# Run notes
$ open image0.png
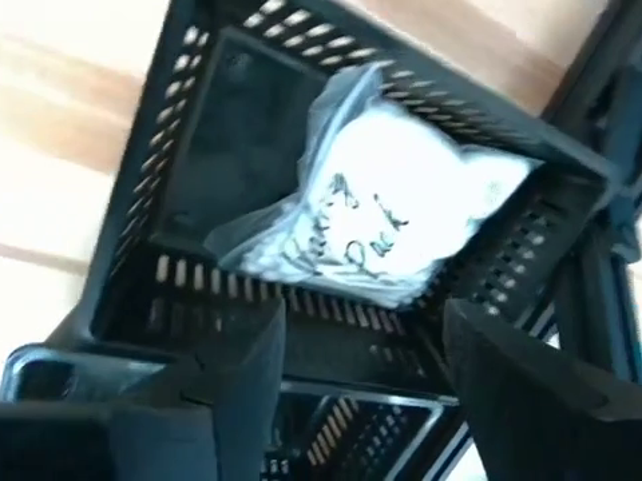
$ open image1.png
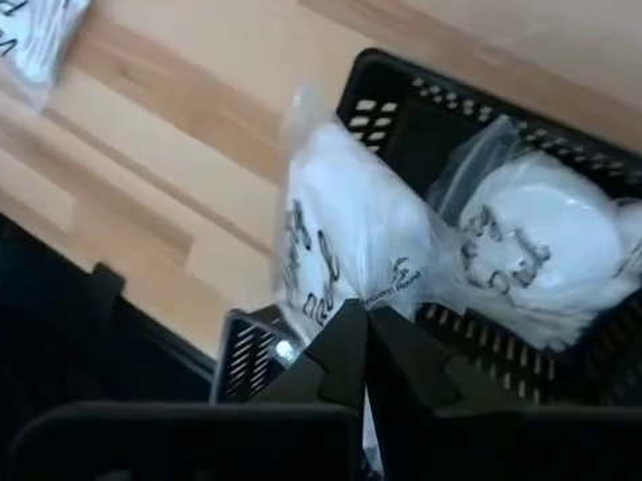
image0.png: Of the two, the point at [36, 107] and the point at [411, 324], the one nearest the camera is the point at [36, 107].
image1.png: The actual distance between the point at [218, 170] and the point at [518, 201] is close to 17 cm.
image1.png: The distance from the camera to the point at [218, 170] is 26 cm.
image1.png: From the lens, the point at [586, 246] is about 16 cm away.
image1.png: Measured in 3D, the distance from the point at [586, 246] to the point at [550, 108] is 6 cm.
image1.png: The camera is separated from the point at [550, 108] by 19 cm.
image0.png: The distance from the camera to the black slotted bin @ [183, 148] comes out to 15 cm.
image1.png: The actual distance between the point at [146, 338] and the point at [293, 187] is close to 24 cm.
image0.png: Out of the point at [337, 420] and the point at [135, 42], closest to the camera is the point at [135, 42].
